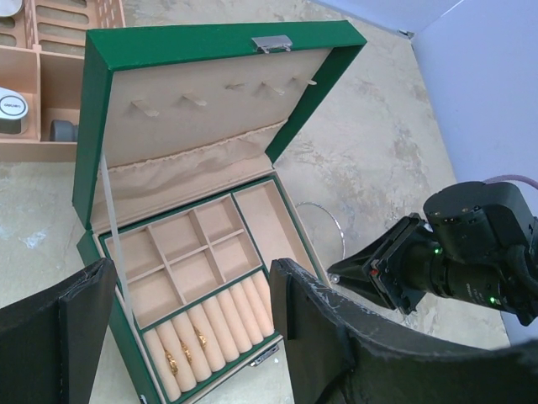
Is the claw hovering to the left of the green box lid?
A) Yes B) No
B) No
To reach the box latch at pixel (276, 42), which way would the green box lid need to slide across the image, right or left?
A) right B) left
A) right
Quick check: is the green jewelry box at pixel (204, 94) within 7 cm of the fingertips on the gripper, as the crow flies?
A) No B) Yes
A) No
